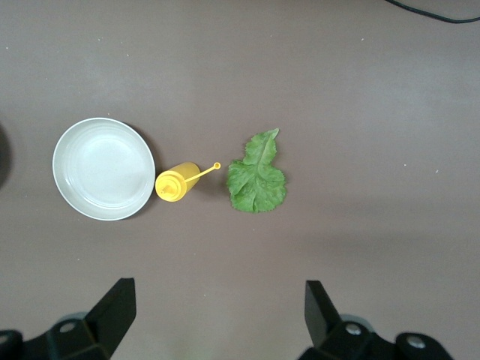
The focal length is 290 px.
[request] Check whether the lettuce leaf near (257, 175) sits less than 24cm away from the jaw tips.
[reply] no
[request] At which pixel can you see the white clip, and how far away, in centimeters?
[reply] not in the image
